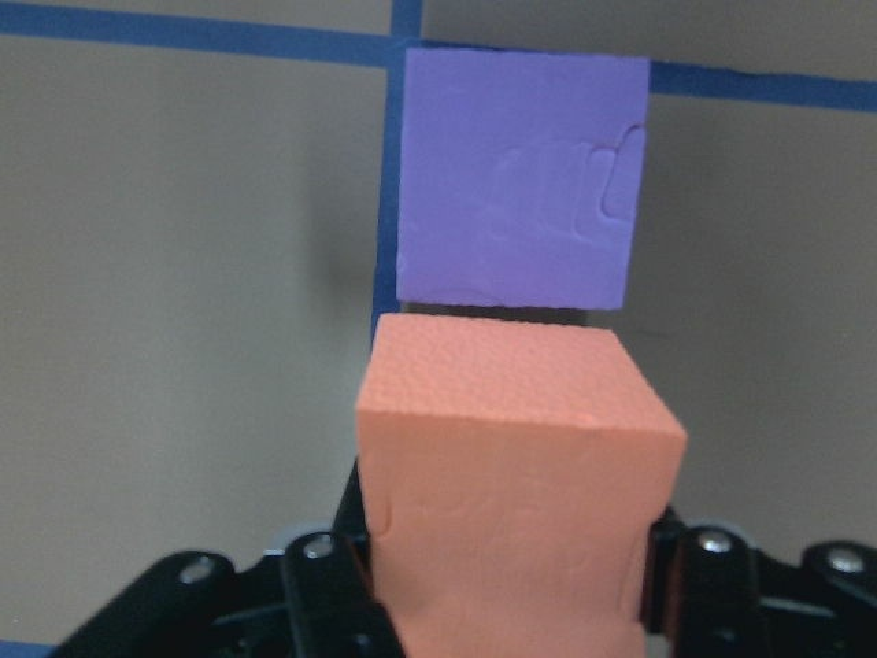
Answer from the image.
Looking at the orange block seen at (514, 480) and the purple block seen at (520, 177), the one further back is the purple block.
The estimated width of the purple block seen at (520, 177) is 0.058 m.
The actual distance between the purple block seen at (520, 177) and the orange block seen at (514, 480) is close to 0.075 m.
